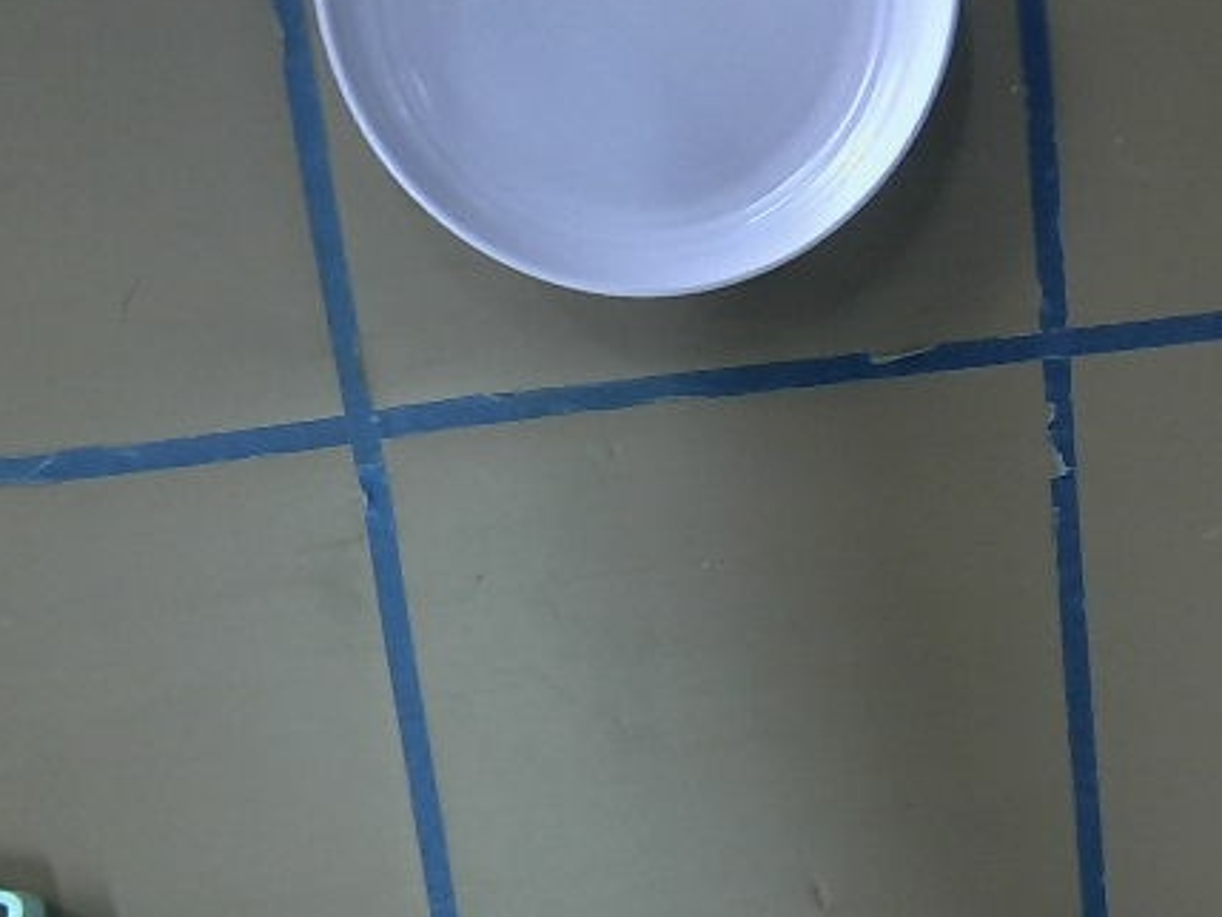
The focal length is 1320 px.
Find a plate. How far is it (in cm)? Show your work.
Location: (642, 81)
Edges: (337, 82), (938, 82)
Apparent size = 938 - 337 = 601 px
Actual size ~ 18.8 cm
Depth = focal length * actual size / apparent size = 1320 * 18.8 / 601 = 41.3 cm
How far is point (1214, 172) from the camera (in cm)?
45.3
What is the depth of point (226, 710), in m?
0.475
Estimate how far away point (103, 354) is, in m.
0.450
